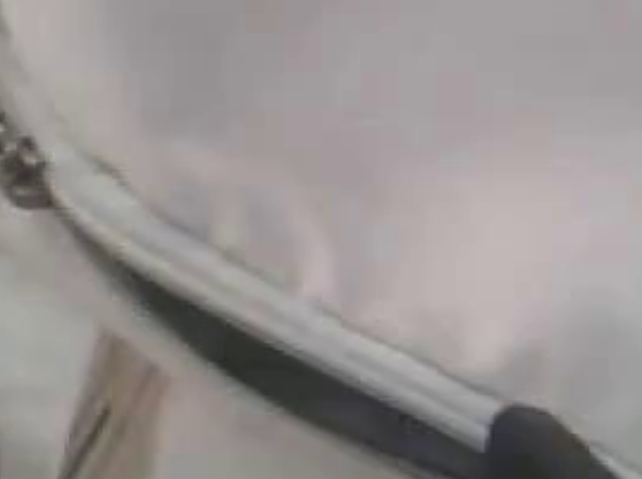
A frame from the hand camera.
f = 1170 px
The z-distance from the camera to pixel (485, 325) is 21.5 cm.
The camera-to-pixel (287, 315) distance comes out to 19.0 cm.
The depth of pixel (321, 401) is 20.6 cm.
